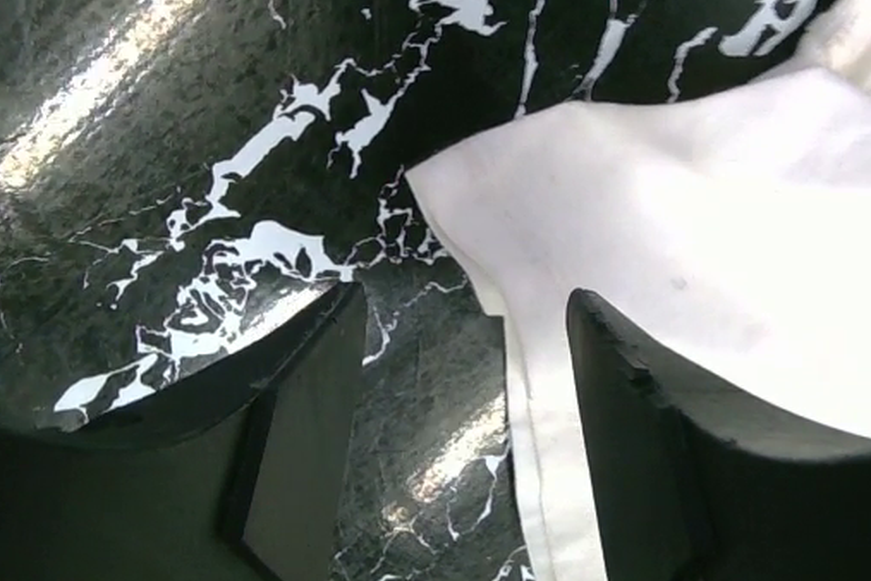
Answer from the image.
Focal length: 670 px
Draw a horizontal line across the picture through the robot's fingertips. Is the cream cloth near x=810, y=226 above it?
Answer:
Yes
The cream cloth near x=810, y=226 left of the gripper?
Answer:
No
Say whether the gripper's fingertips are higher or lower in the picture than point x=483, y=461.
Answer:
Higher
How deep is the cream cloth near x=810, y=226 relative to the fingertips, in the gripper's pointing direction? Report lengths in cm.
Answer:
About 3 cm
